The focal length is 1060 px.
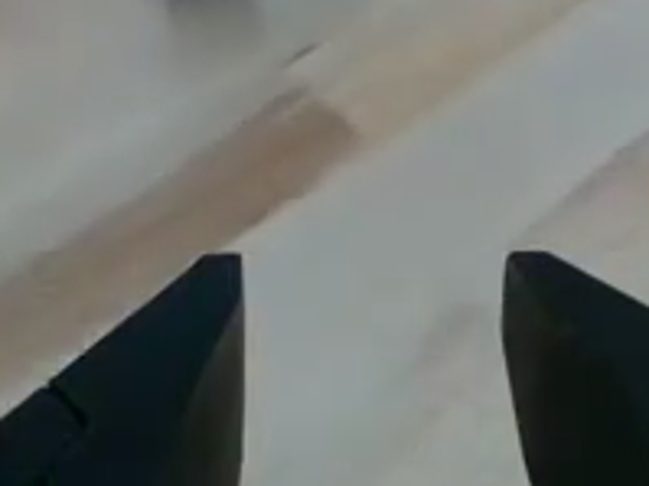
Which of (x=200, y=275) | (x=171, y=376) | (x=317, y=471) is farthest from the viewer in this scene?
(x=317, y=471)

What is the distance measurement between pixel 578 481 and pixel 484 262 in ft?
0.572

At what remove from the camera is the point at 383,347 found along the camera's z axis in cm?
24.7

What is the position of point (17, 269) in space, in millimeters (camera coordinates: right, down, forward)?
(-74, 6, 254)

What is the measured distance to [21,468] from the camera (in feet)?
0.211

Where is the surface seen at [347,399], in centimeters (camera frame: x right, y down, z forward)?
(0.5, 3.4, 23.8)

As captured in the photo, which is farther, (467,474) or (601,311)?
(467,474)

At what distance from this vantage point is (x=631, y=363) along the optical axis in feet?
0.268

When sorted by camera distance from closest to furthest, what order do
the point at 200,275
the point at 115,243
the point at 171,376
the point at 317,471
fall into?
the point at 171,376, the point at 200,275, the point at 317,471, the point at 115,243

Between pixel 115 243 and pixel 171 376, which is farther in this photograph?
pixel 115 243

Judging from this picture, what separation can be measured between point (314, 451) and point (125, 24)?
0.144 metres

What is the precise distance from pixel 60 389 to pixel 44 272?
0.608ft

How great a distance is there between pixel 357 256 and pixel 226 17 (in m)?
0.094

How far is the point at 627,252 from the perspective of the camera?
26.6 centimetres

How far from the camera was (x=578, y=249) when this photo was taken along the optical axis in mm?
266

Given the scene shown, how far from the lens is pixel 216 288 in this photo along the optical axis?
0.097 metres

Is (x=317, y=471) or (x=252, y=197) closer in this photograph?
(x=317, y=471)

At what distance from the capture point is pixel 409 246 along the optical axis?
10.40 inches

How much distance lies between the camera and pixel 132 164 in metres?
0.275

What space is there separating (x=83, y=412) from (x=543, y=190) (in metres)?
0.218

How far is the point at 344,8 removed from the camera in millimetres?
316

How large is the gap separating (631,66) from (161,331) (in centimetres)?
24.9

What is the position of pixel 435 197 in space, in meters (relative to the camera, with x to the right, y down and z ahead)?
(0.028, -0.012, 0.274)
